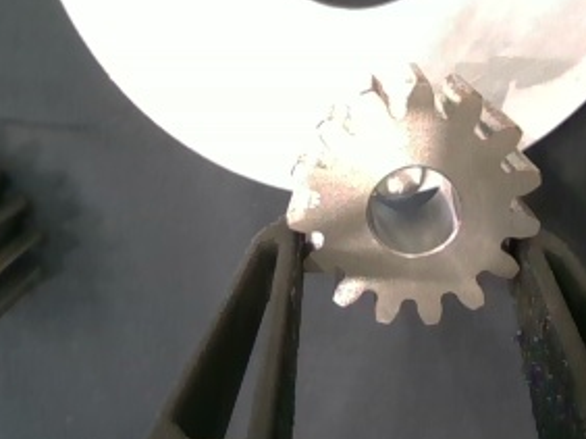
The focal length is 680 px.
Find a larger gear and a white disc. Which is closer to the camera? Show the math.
Larger gear: at (420, 159), depth ≈ 10.7 cm
White disc: at (231, 55), depth ≈ 15.4 cm
Depths: 10.7 < 15.4
Closer to the camera: larger gear
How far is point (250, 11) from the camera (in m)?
0.149
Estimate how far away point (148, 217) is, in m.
0.181
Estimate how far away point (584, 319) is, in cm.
9.9
